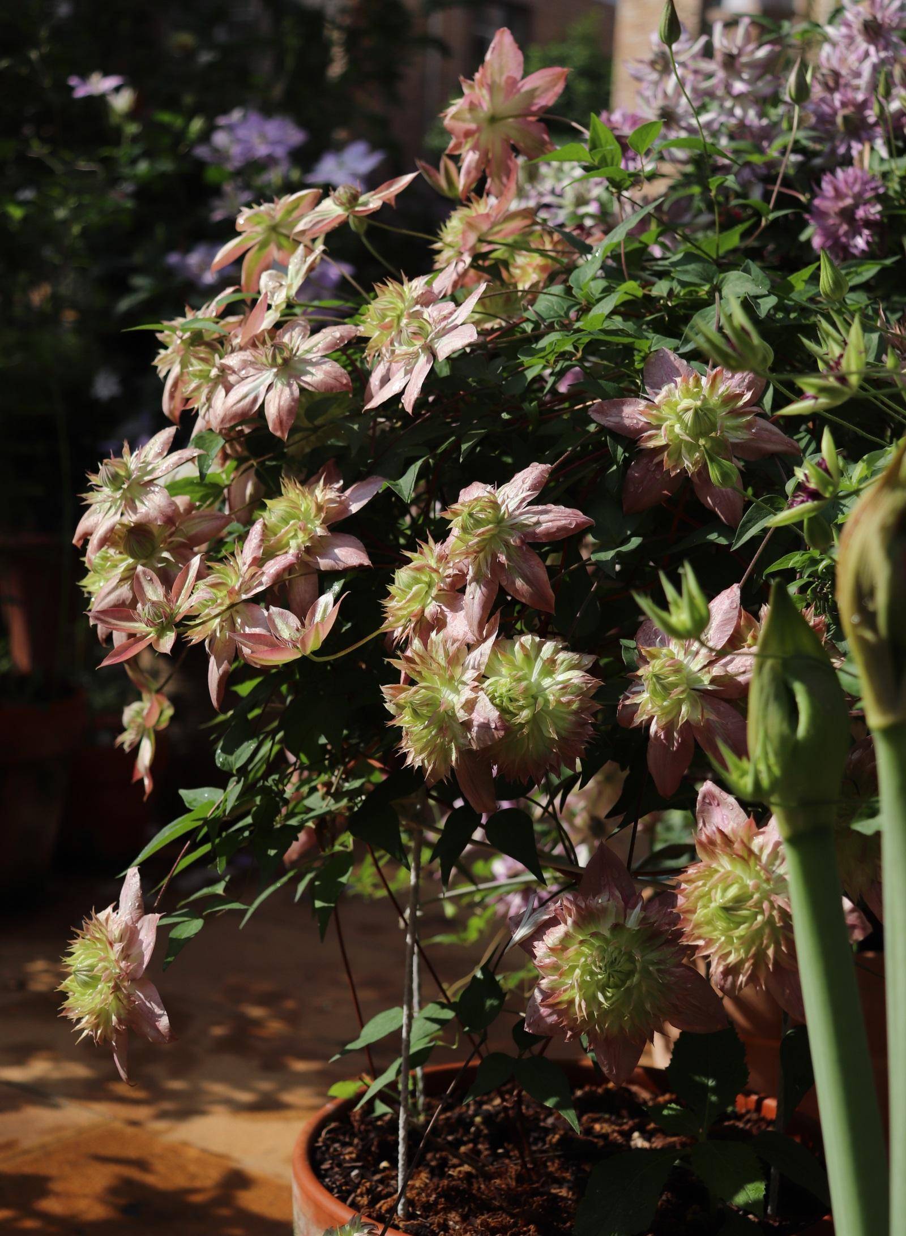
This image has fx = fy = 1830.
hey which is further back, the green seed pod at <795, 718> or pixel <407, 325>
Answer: Pixel <407, 325>, I'd say.
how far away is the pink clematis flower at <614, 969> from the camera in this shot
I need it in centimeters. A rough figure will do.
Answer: Roughly 93 centimeters from the viewpoint.
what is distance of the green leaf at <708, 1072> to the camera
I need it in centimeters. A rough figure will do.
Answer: Looks like 107 centimeters.
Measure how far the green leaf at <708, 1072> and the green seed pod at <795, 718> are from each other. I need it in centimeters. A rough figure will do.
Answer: It's about 42 centimeters.
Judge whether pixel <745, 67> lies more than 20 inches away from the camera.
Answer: yes
